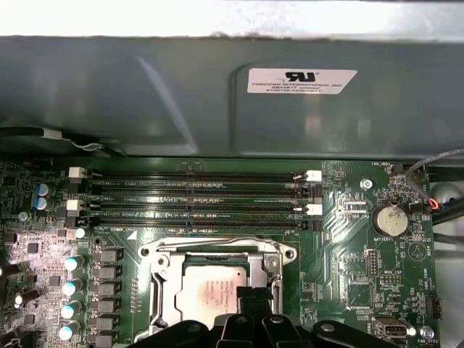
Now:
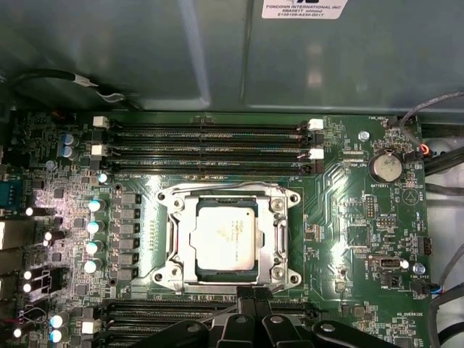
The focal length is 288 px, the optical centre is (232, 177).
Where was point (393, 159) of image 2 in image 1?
[398, 211]
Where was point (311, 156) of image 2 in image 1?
[308, 211]
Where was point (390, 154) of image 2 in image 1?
[395, 205]
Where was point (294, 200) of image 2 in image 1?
[290, 256]
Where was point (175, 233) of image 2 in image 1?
[159, 294]
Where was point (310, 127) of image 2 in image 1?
[308, 179]
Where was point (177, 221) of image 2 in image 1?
[162, 280]
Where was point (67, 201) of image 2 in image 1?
[42, 257]
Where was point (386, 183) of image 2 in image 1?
[390, 237]
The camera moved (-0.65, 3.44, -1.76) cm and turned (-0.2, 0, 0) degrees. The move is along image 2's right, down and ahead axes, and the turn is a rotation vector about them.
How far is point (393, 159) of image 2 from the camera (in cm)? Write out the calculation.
In image 1: (398, 211)
Lens distortion: small
Without the rotation = (398, 211) rotated by (0.2, 0, 0) degrees = (398, 210)
Shift in y = 210 − 159 = 51 px
Pixels from centre = 210 − 177 = 33 px
Depth = (focal length × move down − pixels from centre × move ahead) ÷ shift = (288 × 3.44 − 33 × (-1.76)) ÷ 51 = (990.72 − (-58.08)) ÷ 51 = 1048.8 ÷ 51 = 20.6 cm
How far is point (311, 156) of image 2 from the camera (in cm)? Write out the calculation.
In image 1: (308, 211)
Lens distortion: small
Without the rotation = (308, 211) rotated by (0.2, 0, 0) degrees = (308, 210)
Shift in y = 210 − 156 = 54 px
Pixels from centre = 210 − 177 = 33 px
Depth = (focal length × move down − pixels from centre × move ahead) ÷ shift = (288 × 3.44 − 33 × (-1.76)) ÷ 54 = (990.72 − (-58.08)) ÷ 54 = 1048.8 ÷ 54 = 19.4 cm
